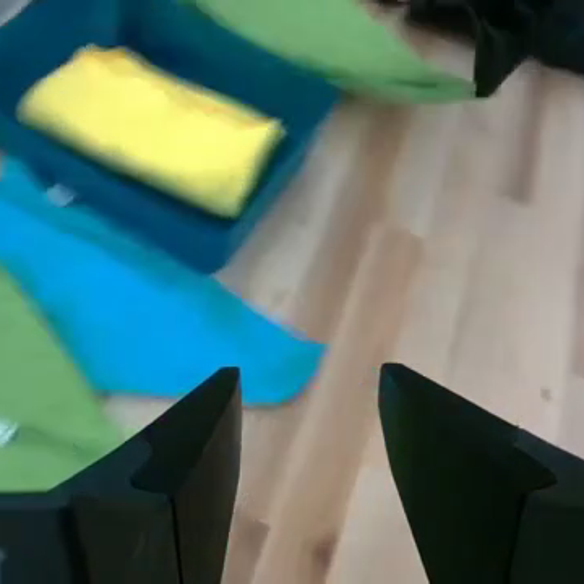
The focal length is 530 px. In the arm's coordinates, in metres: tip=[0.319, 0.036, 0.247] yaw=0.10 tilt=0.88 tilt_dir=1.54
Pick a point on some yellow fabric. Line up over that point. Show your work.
Yellow fabric: pixel (166, 130)
Going straight down, the gripper lands at: (217, 528)
Error right in the picture: about -0.056 m
Error up in the picture: about 0.297 m
Picture right, in the arm's axes = (cos(yaw), sin(yaw)) = (cos(0.10), sin(0.10)) = (0.995, 0.100)
Picture up, in the arm's axes = (-sin(yaw), cos(yaw)) = (-0.100, 0.995)
Move = error right * picture right + error up * picture up = -0.056 * (0.995, 0.100) + 0.297 * (-0.100, 0.995) = (-0.085, 0.290) m
New position = tip + move = (0.319, 0.036) + (-0.085, 0.290) = (0.234, 0.326) m
Length of the move = sqrt((-0.085)^2 + 0.290^2) = 0.302 m
Already lined up (within 0.02 m)? 0.302 >= 0.02, so no
